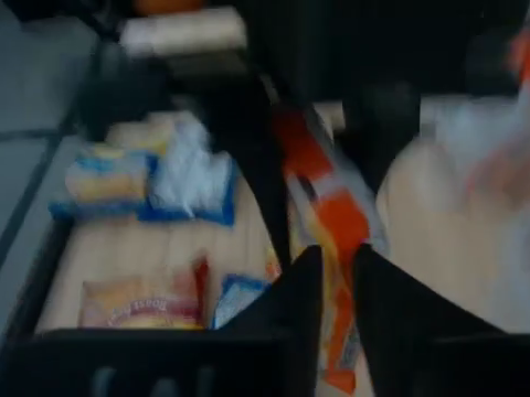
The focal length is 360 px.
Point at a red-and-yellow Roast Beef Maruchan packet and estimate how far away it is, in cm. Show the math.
Location: (156, 301)
Opposite edges: (84, 290), (205, 292)
Size in the image = sqrt((205 - 84)^2 + (292 - 290)^2) = 121 px
Real size ≈ 12.3 cm
Distance from the camera = focal length * real size / size in the image = 360 * 12.3 / 121 = 36.6 cm
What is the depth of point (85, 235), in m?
0.431
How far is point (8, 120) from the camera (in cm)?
191.6
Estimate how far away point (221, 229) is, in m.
0.416
